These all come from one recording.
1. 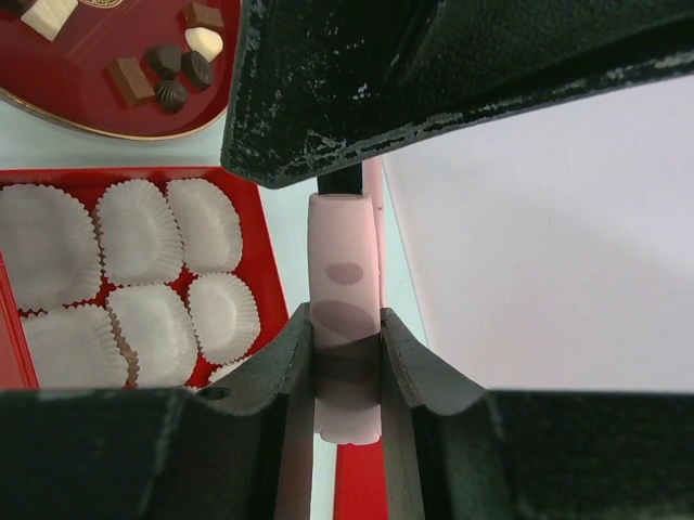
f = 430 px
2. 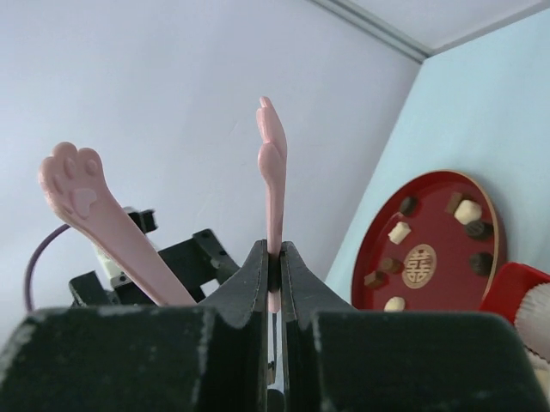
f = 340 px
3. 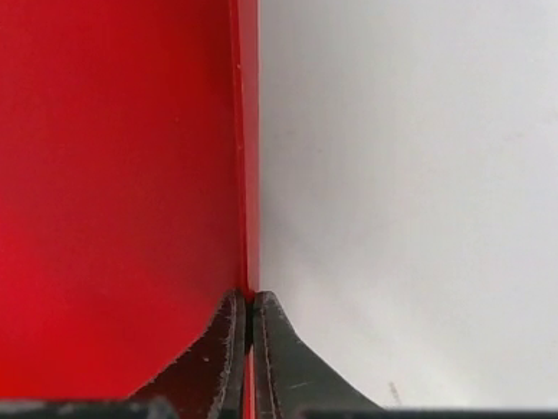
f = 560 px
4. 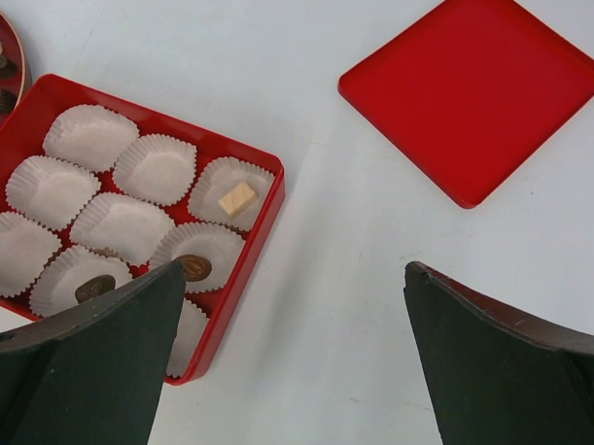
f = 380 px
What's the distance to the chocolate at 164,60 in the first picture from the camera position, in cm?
roughly 36.5 cm
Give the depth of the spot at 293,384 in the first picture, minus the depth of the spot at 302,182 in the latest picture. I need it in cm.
-30.8 cm
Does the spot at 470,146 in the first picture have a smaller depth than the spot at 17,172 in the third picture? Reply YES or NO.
NO
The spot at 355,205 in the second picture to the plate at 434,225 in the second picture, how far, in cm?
roughly 32.1 cm
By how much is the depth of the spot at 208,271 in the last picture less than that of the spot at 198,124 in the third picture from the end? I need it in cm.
38.6 cm
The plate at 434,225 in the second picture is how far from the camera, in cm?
roughly 51.2 cm
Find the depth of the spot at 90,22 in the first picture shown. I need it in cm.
roughly 33.4 cm
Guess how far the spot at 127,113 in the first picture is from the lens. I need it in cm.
roughly 34.8 cm
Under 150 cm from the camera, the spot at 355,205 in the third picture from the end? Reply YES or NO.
YES
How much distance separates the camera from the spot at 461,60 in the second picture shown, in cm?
roughly 61.4 cm
